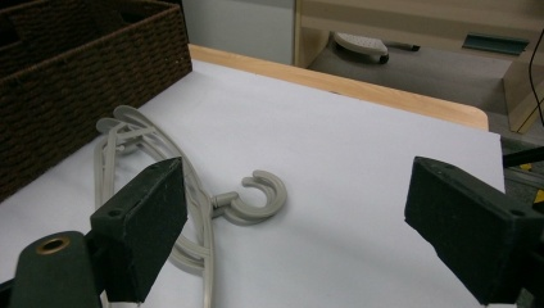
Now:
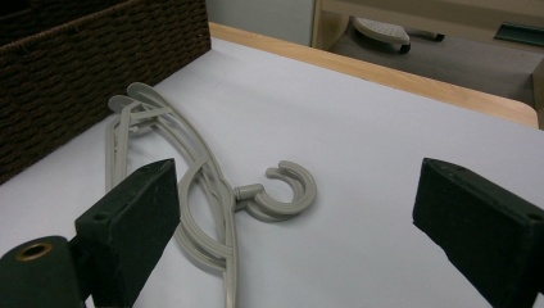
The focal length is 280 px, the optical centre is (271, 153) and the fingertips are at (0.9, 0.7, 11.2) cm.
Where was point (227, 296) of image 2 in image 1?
[205, 291]
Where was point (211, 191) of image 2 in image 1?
[191, 201]
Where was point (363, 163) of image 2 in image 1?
[330, 169]
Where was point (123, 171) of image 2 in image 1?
[111, 187]
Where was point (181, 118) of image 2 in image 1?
[164, 136]
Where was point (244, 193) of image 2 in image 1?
[220, 200]
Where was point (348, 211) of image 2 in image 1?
[315, 211]
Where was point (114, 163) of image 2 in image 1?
[103, 180]
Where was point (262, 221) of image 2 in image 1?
[238, 225]
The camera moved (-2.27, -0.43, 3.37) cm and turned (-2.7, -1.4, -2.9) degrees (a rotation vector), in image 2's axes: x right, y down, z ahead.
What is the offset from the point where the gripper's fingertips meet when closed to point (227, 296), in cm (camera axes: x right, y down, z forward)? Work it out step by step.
Same point in image 1: (205, 291)
Lens distortion: small
Without the rotation = (205, 291) rotated by (2.7, 1.4, 2.9) degrees = (207, 271)
Shift in y = 271 - 296 = -25 px
Pixels from centre = 271 - 153 = 118 px
Depth = (focal length * move down - pixels from centre * move ahead) / shift = (280 * (-0.43) - 118 * 3.37) / (-25) = (-120.4 - 397.66) / (-25) = -518.06 / (-25) = 20.7 cm
Right of the camera = (x - centre x) * depth / focal length = (227 - 271) * 20.7 / 280 = -3.3 cm
Down from the camera = (y - centre y) * depth / focal length = (296 - 153) * 20.7 / 280 = 10.6 cm
From the fingertips = (right, down, depth) - fingertips = (-3.3, 10.6, 20.7) - (0.9, 0.7, 11.2) = (-4.2, 9.9, 9.5) cm
Is that point where the fingertips would close? no
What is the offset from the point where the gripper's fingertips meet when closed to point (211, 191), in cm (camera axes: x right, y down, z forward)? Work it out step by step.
Same point in image 1: (191, 201)
Lens distortion: small
Without the rotation = (191, 201) rotated by (2.7, 1.4, 2.9) degrees = (197, 183)
Shift in x = 197 - 211 = -14 px
Pixels from centre = 197 - 271 = -74 px
Depth = (focal length * move right - pixels from centre * move ahead) / shift = (280 * (-2.27) - (-74) * 3.37) / (-14) = (-635.6 - (-249.38)) / (-14) = -386.22 / (-14) = 27.6 cm
Right of the camera = (x - centre x) * depth / focal length = (211 - 271) * 27.6 / 280 = -5.9 cm
Down from the camera = (y - centre y) * depth / focal length = (191 - 153) * 27.6 / 280 = 3.7 cm
From the fingertips = (right, down, depth) - fingertips = (-5.9, 3.7, 27.6) - (0.9, 0.7, 11.2) = (-6.8, 3.0, 16.4) cm
Is that point where the fingertips would close? no
